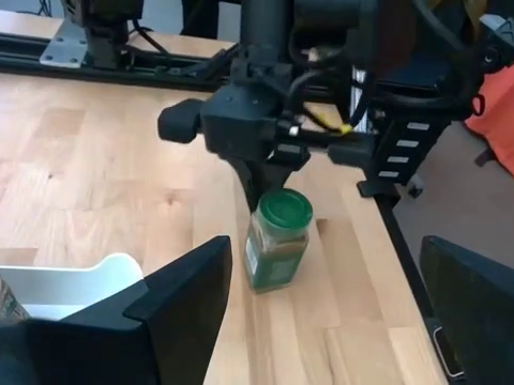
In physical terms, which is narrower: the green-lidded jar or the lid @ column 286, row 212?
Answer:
The lid
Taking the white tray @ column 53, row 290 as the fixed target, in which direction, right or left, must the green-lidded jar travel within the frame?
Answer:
Left
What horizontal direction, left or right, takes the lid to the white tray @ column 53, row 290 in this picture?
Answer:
Left
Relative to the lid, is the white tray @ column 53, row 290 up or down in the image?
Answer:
Down
